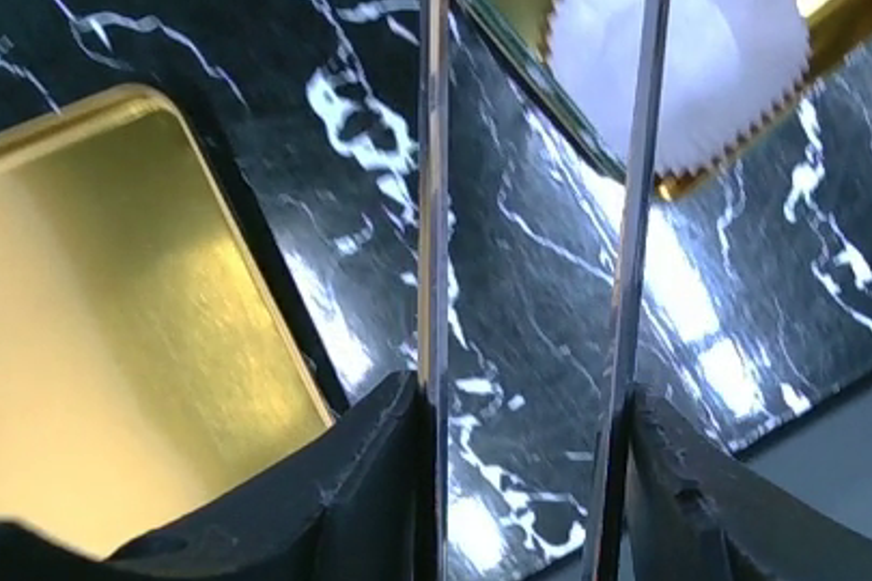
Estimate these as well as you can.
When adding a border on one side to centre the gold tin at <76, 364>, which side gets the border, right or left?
left
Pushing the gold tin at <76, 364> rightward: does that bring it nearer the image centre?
yes
